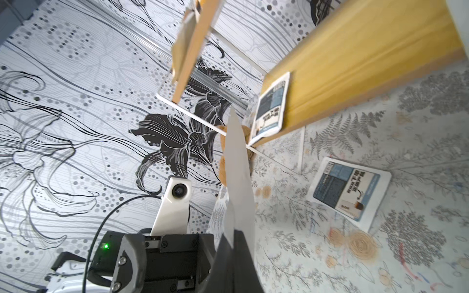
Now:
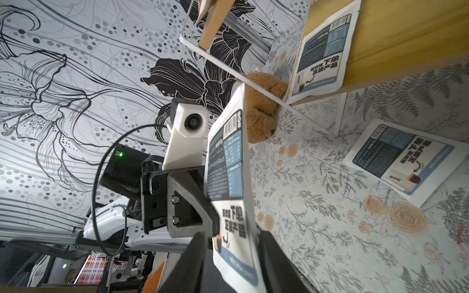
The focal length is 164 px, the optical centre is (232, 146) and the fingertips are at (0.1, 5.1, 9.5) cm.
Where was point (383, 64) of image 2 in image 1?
[304, 111]
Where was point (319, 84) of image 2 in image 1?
[268, 128]
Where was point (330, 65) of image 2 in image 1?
[273, 114]
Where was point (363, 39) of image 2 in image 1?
[293, 97]
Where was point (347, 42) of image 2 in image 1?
[283, 98]
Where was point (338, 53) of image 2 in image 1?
[278, 105]
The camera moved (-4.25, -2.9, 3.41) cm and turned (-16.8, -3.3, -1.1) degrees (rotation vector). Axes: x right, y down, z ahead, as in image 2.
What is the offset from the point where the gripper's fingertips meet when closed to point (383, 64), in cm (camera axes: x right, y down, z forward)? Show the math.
In image 1: (304, 111)
Lens distortion: small
With the camera's turn undone = (304, 111) rotated by (16.8, 3.3, 1.1) degrees = (326, 55)
Shift in x = 326 - 383 = -57 px
Pixels from centre = 326 - 232 = 94 px
Depth = (focal length * move right - pixels from centre * move ahead) / shift = (164 * (-4.25) - 94 * 3.41) / (-57) = (-697 - 320.54) / (-57) = -1017.54 / (-57) = 17.9 cm
Right of the camera ≈ 16.5 cm
Down from the camera ≈ -8.4 cm
Offset = (right, down, depth) - fingertips = (16.5, -8.4, 17.9) - (0.1, 5.1, 9.5) = (16.4, -13.5, 8.4) cm
If I closed now, would that point be between the fingertips? no
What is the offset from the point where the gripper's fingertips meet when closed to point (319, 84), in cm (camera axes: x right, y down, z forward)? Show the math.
In image 1: (268, 128)
Lens distortion: small
With the camera's turn undone = (268, 128) rotated by (16.8, 3.3, 1.1) degrees = (282, 76)
Shift in x = 282 - 319 = -37 px
Pixels from centre = 282 - 232 = 50 px
Depth = (focal length * move right - pixels from centre * move ahead) / shift = (164 * (-4.25) - 50 * 3.41) / (-37) = (-697 - 170.5) / (-37) = -867.5 / (-37) = 23.4 cm
Right of the camera ≈ 12.5 cm
Down from the camera ≈ -8.3 cm
Offset = (right, down, depth) - fingertips = (12.5, -8.3, 23.4) - (0.1, 5.1, 9.5) = (12.4, -13.4, 13.9) cm
If I closed now, would that point be between the fingertips? no
